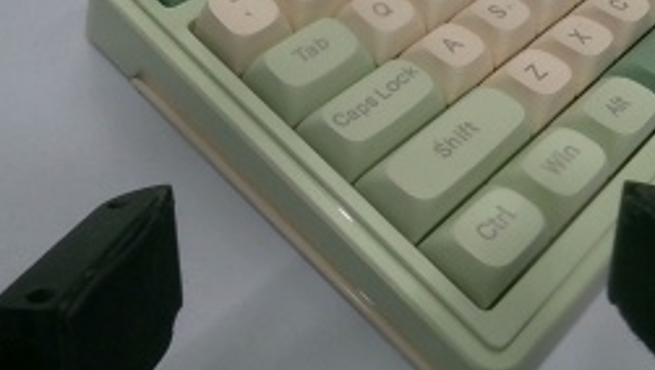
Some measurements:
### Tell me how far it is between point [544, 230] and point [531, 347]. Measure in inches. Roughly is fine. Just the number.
1

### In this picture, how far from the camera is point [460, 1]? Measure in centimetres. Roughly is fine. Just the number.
15

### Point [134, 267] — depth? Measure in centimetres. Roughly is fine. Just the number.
8

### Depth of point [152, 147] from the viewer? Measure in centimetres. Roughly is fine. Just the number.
15

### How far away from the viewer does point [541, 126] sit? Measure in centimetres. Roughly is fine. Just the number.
13

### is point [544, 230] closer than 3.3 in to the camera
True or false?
false

